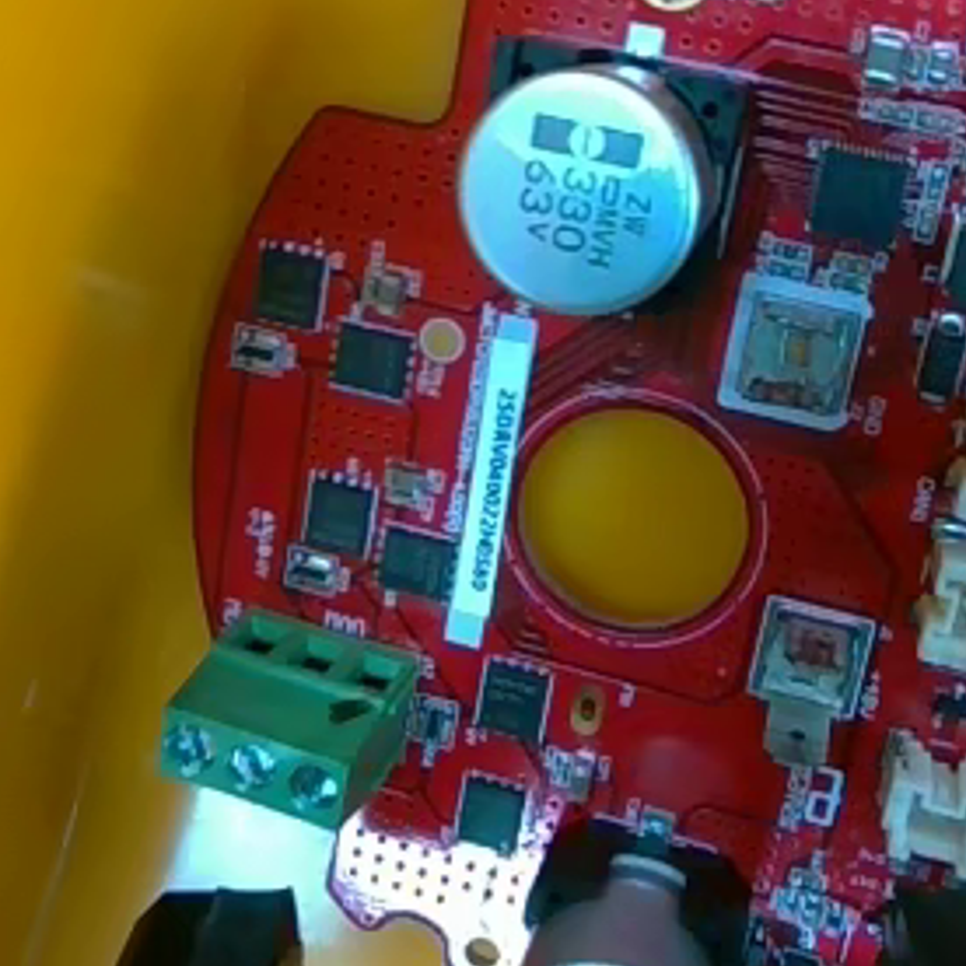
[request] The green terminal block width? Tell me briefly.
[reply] Around 1.8 centimeters across.
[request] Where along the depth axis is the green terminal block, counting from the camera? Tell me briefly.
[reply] 10.6 centimeters, roughly.
